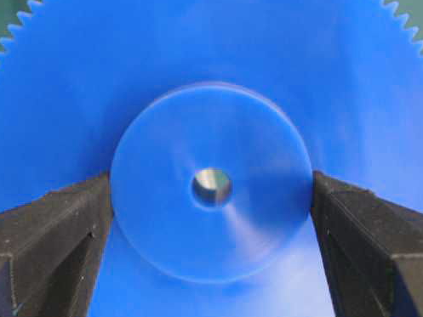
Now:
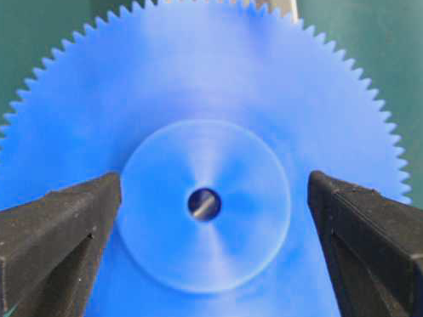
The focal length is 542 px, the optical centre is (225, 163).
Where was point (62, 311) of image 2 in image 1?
on the gripper
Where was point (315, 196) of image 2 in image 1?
on the gripper
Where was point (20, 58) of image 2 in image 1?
out of view
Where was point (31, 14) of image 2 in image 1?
out of view
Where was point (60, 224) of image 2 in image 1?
on the gripper
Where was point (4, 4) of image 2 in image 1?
out of view
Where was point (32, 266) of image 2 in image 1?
on the gripper
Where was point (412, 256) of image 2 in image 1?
on the gripper
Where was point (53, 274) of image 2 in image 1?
on the gripper
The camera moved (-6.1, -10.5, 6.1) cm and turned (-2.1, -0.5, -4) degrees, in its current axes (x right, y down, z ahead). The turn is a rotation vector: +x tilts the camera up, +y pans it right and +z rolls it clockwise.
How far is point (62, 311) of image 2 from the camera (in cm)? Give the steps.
In image 1: it moves with the camera, so can't triangulate
Depth by eye ≈ 12.9 cm
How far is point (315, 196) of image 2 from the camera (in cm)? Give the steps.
In image 1: it moves with the camera, so can't triangulate
Depth by eye ≈ 15.1 cm
